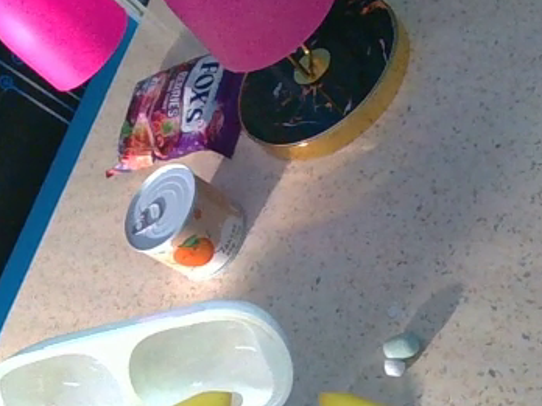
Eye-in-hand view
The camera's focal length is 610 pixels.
Estimate depth: the point at <494, 38>.
=> Around 16.9 inches
Find the depth of the point at <49, 168>.
=> Around 30.7 inches
Estimate how far from the lens the point at <125, 347> is.
=> Around 4.2 inches
From this vantage point, how far off is the loose earbud at pixel <399, 353>?
=> Around 13.8 inches
How far back from the lens is the point at <52, 343>?
=> Around 4.3 inches
Depth estimate for the point at <466, 72>, please.
=> Around 16.9 inches
